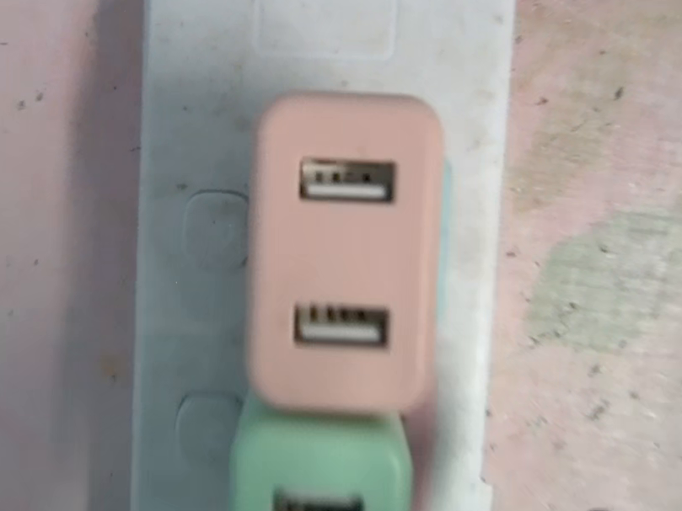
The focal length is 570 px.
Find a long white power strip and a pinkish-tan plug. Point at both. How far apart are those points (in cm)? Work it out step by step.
Long white power strip: pixel (329, 11), depth ~ 11.6 cm
Pinkish-tan plug: pixel (343, 257), depth ~ 7.6 cm
Difference across the image ~ 4.4 cm
Depth difference = 11.6 - 7.6 = 4.0 cm
Straight-line distance = sqrt(difference across the image**2 + depth difference**2) = sqrt(4.4**2 + 4.0**2) = 5.9 cm
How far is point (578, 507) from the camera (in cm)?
15.2
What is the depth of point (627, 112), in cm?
14.5
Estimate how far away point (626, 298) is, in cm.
14.8
